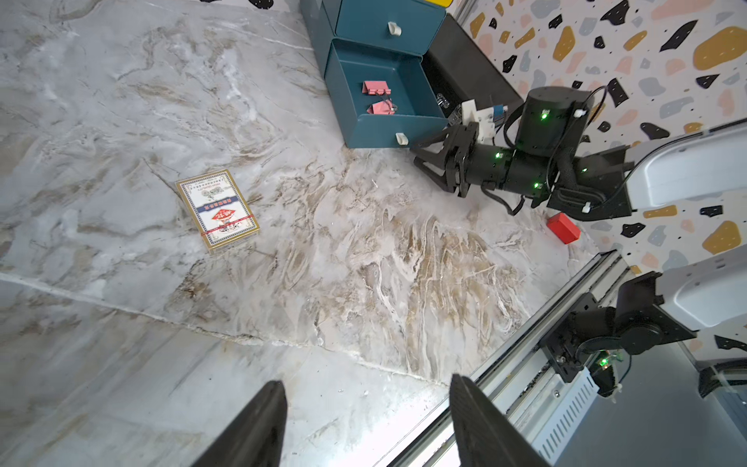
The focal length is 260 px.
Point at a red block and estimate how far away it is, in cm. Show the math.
Pixel: (563, 227)
Edge pixels: (552, 216), (575, 240)
Apparent size = sqrt((575 - 552)^2 + (240 - 216)^2) = 33 px
Actual size: about 6.7 cm
Depth = focal length * actual size / apparent size = 260 * 6.7 / 33 = 52.8 cm
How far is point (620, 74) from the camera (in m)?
0.55
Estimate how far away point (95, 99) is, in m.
0.32
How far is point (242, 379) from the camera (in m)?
0.27
